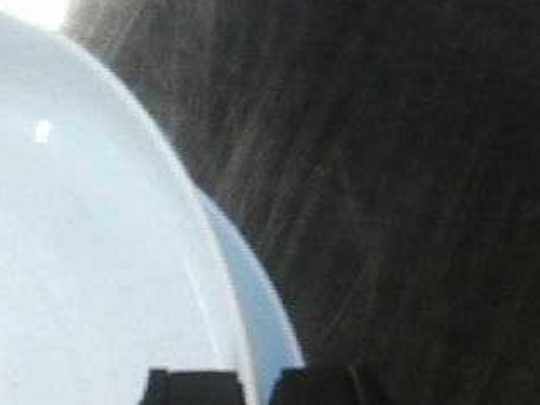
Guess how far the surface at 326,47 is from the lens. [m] 0.249m
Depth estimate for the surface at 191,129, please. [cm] 24.8cm
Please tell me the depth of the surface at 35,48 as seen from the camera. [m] 0.158m
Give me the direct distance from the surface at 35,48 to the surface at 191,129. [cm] 9.3cm
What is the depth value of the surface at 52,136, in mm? 160mm
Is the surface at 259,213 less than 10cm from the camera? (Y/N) N
